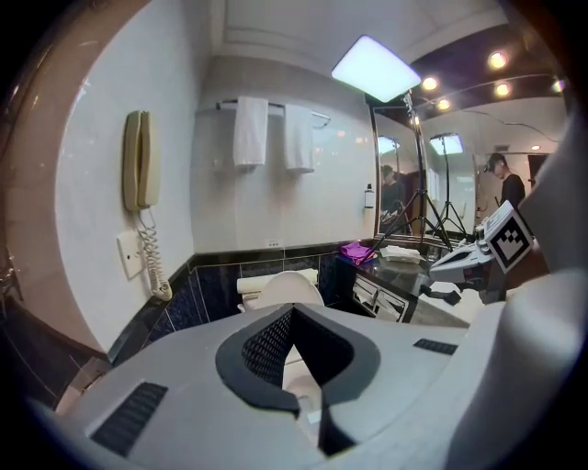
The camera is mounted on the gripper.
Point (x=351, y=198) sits 840 mm from the camera.
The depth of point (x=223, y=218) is 626 mm.
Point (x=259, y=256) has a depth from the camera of 710 mm.
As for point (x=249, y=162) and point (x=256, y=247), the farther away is point (x=256, y=247).
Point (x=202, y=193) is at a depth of 575 mm.
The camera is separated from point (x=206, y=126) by 518 mm.
